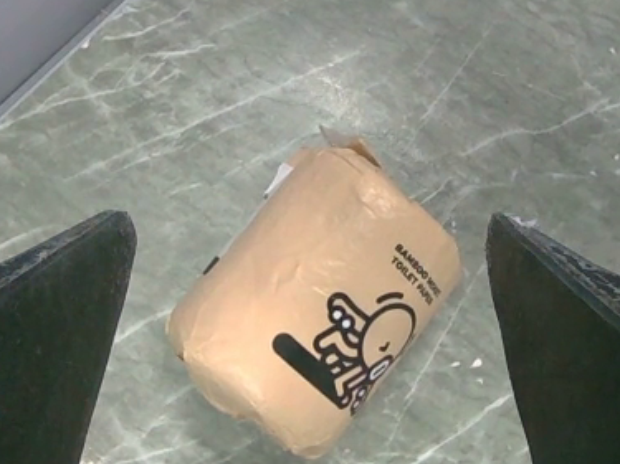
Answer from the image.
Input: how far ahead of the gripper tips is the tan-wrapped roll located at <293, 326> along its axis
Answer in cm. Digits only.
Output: 3.8
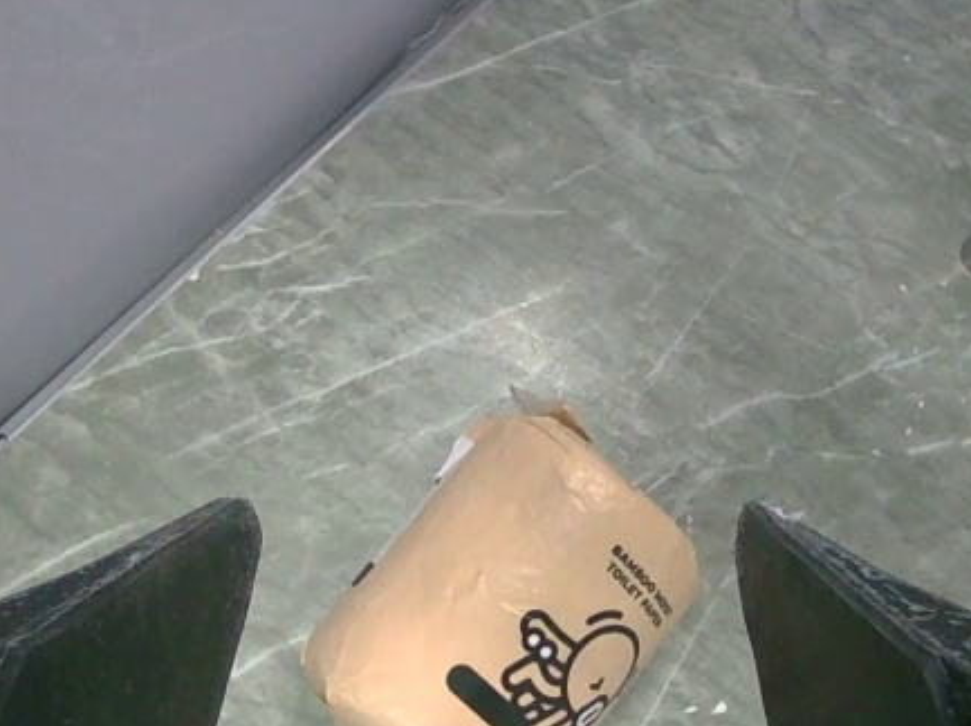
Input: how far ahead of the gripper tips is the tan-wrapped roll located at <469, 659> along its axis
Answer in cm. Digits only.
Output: 3.8
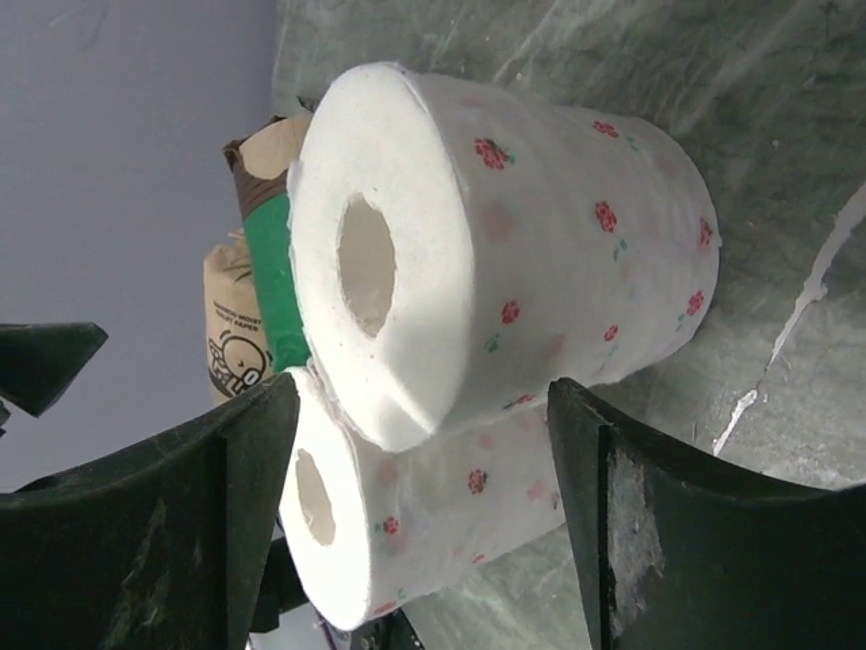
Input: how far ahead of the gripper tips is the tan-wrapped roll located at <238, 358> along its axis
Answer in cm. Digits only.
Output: 13.2
